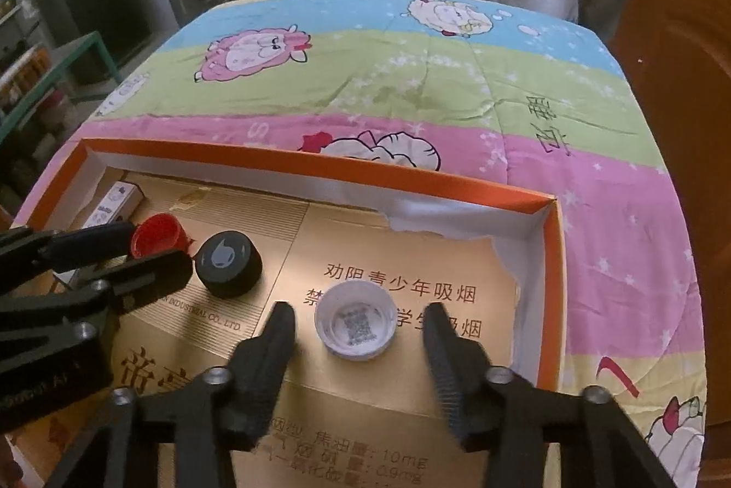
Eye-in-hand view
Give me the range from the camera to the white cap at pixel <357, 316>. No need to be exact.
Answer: about 13cm
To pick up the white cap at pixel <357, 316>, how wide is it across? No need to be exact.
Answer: about 3cm
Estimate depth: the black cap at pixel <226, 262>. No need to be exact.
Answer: about 14cm
